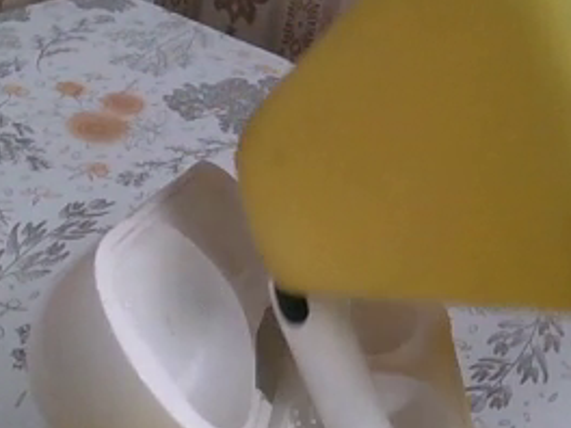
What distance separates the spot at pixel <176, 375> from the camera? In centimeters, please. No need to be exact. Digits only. 7
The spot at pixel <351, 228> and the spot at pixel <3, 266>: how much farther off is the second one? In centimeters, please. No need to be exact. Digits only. 36
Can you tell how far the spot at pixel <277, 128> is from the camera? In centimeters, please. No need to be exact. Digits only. 7
